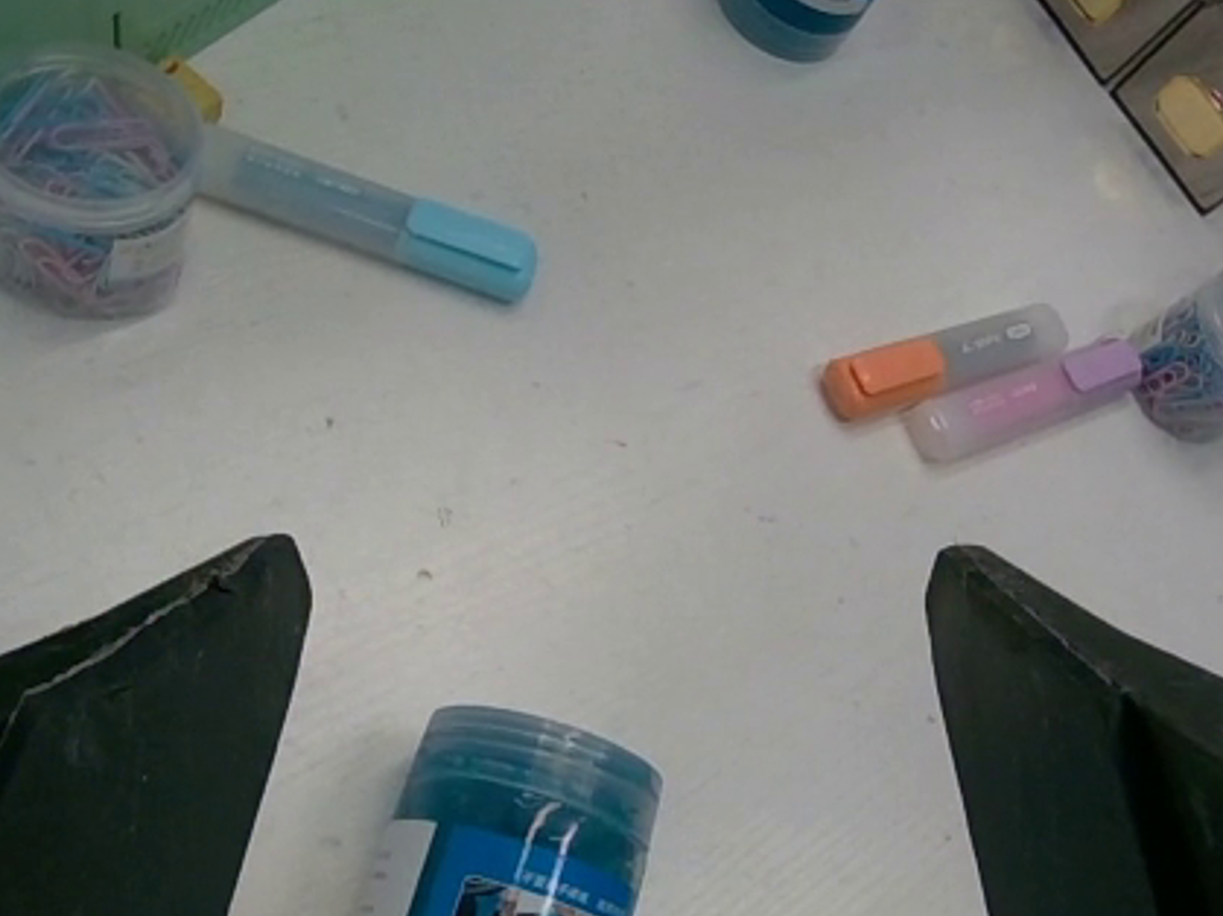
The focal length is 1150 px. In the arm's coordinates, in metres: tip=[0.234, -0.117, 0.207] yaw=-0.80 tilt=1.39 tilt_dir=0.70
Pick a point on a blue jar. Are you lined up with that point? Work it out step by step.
Blue jar: pixel (509, 859)
Where the gripper would land if lowered vertically: (396, 792)
Offset right in the image ≈ 0.022 m
Offset up in the image ≈ -0.017 m
Image right, in the arm's axes = (cos(yaw), sin(yaw)) = (cos(-0.80), sin(-0.80)) = (0.697, -0.717)
Image up, in the arm's axes = (-sin(yaw), cos(yaw)) = (0.717, 0.697)
Move = offset right · image right + offset up · image up = 0.022 · (0.697, -0.717) + (-0.017) · (0.717, 0.697) = (0.003, -0.028) m
Goal = tip + move = (0.234, -0.117) + (0.003, -0.028) = (0.237, -0.145) m
Distance to move = √(0.003² + (-0.028)²) = 0.028 m
Lined up (within 0.02 m)? 0.028 ≥ 0.02, so no
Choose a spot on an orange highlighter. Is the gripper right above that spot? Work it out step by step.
Orange highlighter: pixel (891, 377)
Where the gripper would land if lowered vertically: (396, 792)
Offset right in the image ≈ 0.164 m
Offset up in the image ≈ 0.163 m
Image right, in the arm's axes = (cos(yaw), sin(yaw)) = (cos(-0.80), sin(-0.80)) = (0.697, -0.717)
Image up, in the arm's axes = (-sin(yaw), cos(yaw)) = (0.717, 0.697)
Move = offset right · image right + offset up · image up = 0.164 · (0.697, -0.717) + 0.163 · (0.717, 0.697) = (0.231, -0.004) m
Goal = tip + move = (0.234, -0.117) + (0.231, -0.004) = (0.465, -0.121) m
Distance to move = √(0.231² + (-0.004)²) = 0.231 m
Lined up (within 0.02 m)? 0.231 ≥ 0.02, so no
